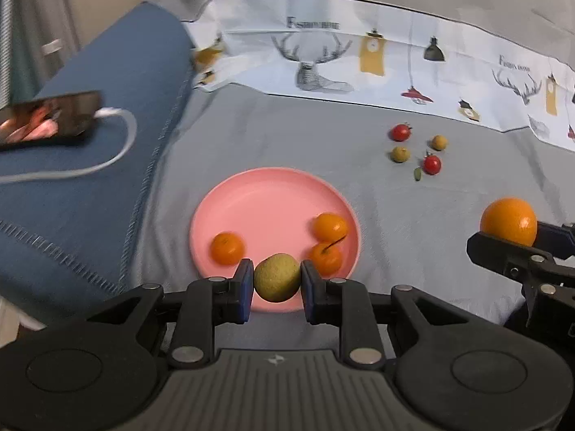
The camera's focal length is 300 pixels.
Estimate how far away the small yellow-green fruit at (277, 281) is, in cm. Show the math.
Physical size ~ 2.3 cm
Opposite edges: (277, 253), (277, 302)
Apparent size = 302 - 253 = 49 px
Depth = focal length * physical size / apparent size = 300 * 2.3 / 49 = 14.1 cm
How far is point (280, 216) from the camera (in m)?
0.38
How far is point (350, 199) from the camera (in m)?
0.42
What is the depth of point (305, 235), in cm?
36.6
